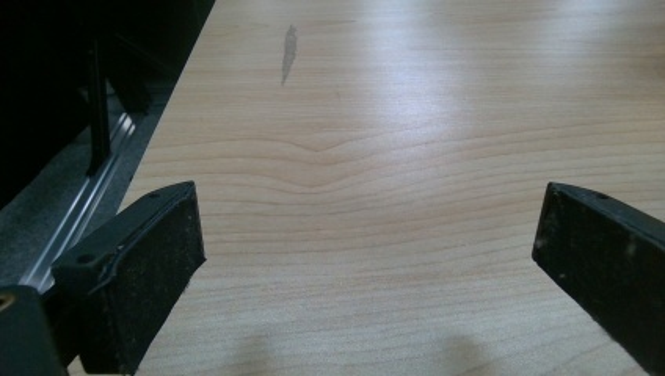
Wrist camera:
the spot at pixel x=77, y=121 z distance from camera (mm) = 1160
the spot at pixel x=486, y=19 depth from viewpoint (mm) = 294
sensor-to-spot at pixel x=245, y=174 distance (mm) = 176
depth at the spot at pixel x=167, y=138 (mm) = 196
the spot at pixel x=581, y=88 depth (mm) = 220
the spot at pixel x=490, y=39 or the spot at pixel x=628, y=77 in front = spot at pixel x=628, y=77
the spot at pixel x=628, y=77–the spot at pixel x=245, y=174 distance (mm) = 257
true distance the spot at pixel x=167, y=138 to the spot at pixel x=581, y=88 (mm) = 261
